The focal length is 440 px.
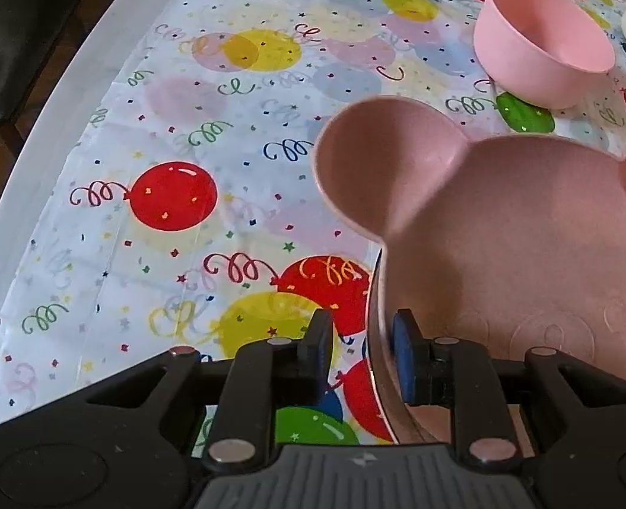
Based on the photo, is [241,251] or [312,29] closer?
[241,251]

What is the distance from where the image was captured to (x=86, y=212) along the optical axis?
0.757ft

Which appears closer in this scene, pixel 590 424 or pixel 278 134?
pixel 590 424

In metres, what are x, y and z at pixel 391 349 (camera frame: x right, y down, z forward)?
(0.028, 0.035, 0.157)

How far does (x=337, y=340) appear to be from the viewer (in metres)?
0.22

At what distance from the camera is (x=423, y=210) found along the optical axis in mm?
196

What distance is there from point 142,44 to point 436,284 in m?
0.27

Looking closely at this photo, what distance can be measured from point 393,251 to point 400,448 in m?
0.13

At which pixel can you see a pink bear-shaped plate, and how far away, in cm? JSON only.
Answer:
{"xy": [517, 246], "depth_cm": 20.7}

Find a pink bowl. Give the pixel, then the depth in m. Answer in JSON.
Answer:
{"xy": [539, 55], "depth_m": 0.251}

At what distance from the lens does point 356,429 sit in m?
0.20

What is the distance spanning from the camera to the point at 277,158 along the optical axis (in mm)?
258

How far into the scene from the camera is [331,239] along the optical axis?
0.24 m

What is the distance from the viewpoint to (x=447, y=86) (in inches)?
11.85

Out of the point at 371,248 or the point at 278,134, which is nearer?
the point at 371,248

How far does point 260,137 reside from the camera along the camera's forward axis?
262 mm

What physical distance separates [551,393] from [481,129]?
0.25m

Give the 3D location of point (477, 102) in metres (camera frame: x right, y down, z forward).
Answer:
(0.120, -0.110, 0.297)

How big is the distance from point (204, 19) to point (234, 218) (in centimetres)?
17.9
